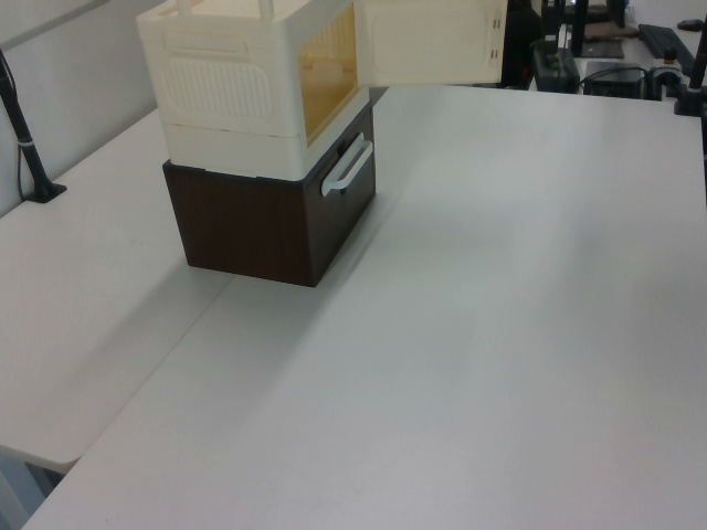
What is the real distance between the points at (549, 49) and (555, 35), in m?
0.023
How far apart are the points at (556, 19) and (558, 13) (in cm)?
1.3
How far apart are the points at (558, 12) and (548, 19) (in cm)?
2.1
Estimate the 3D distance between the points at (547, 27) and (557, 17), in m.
0.030
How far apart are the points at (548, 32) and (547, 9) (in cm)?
6.4
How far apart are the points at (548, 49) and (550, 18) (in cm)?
6.8
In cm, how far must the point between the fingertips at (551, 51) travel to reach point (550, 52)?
1.2
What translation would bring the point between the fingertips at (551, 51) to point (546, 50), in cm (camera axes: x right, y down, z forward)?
-1.2, 0.1, -1.0
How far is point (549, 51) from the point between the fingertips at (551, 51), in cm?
1.8
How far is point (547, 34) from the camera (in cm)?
109.7
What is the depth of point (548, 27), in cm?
107.3
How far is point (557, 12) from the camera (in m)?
1.036
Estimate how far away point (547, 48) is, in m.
1.109
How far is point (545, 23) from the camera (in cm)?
106.4
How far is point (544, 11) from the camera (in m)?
1.040
